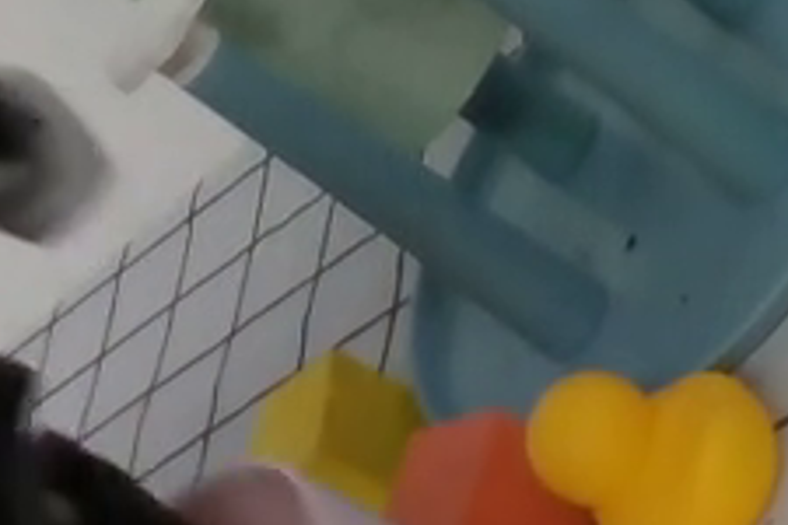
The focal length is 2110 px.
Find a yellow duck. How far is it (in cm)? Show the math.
Position in the image: (677, 467)
Edges: (596, 513), (735, 380)
Size in the image = √((735 - 596)² + (513 - 380)²) = 192 px
Real size ≈ 3.9 cm
Distance = focal length · real size / size in the image = 2110 · 3.9 / 192 = 42.9 cm
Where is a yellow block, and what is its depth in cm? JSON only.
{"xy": [334, 421], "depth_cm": 51.9}
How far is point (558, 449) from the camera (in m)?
0.427
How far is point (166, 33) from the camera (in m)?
0.427
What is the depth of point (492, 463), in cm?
44.8
